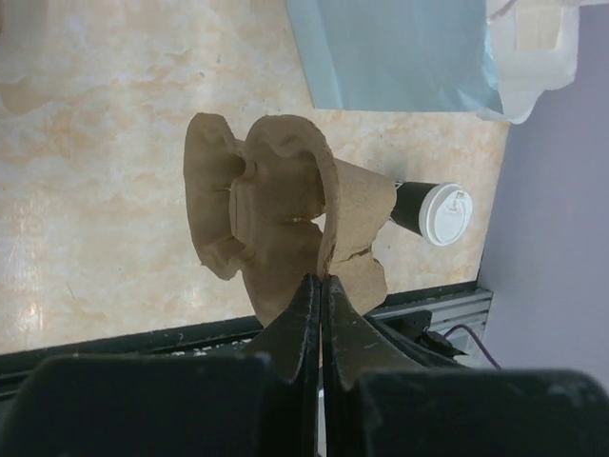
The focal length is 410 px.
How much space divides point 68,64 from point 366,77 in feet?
0.924

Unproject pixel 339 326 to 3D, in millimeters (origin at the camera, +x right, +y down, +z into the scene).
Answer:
(8, 22, 94)

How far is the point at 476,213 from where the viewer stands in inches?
31.33

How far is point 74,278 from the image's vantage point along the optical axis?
42.5 centimetres

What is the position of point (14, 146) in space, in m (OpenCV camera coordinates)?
(-0.256, -0.073, 0.371)

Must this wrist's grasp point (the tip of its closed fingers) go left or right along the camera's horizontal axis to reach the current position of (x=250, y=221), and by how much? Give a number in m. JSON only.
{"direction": "left", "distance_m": 0.032}

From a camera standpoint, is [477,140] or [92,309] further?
[477,140]

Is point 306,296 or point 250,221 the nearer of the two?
point 306,296

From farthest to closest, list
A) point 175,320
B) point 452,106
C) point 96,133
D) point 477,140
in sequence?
1. point 477,140
2. point 175,320
3. point 96,133
4. point 452,106

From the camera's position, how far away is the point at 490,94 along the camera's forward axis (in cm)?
31.2

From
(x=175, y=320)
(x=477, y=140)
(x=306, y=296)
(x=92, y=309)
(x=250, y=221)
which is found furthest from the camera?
(x=477, y=140)

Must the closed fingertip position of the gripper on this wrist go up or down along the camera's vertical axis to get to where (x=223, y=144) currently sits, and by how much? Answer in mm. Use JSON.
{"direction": "up", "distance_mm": 62}

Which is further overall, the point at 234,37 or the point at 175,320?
the point at 175,320

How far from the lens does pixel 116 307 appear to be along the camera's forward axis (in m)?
0.456

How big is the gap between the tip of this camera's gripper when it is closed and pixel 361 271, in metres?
0.025

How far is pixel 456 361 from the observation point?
0.616 metres

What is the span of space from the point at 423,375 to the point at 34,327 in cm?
48.1

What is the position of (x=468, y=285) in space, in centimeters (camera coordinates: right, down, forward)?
(35.1, 12.1, 86.1)

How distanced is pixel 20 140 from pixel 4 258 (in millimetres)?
110

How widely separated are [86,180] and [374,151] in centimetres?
38.1

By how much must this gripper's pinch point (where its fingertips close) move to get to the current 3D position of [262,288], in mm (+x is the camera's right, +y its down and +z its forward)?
(-26, 9, 45)

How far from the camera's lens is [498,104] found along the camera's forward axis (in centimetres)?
31.3

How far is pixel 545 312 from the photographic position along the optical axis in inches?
31.70

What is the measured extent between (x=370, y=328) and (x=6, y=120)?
40.2 centimetres

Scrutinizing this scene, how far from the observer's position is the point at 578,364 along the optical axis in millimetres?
756

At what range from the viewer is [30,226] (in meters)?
0.393

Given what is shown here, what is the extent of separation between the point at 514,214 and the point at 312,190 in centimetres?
80.5
